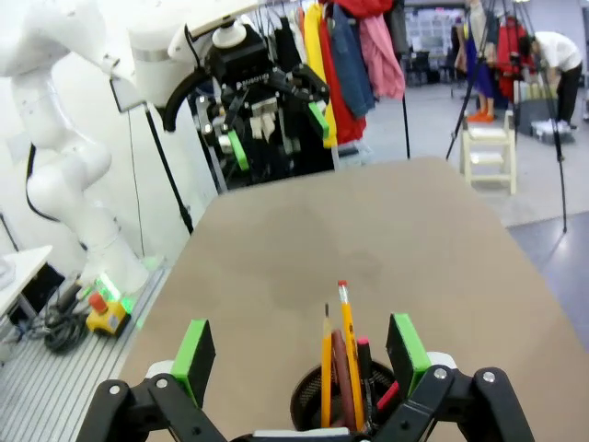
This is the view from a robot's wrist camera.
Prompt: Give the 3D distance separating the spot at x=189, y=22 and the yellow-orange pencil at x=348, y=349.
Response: 0.346m

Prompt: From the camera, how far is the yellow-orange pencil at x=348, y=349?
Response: 0.247m

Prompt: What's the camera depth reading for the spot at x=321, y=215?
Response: 0.660m

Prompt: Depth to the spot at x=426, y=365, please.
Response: 0.099m

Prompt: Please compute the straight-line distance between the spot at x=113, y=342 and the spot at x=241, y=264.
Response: 0.384m

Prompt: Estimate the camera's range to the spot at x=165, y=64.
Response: 0.406m

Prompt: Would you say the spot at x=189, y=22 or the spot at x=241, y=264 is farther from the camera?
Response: The spot at x=241, y=264

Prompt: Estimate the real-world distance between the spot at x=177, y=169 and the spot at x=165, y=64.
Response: 1.450m

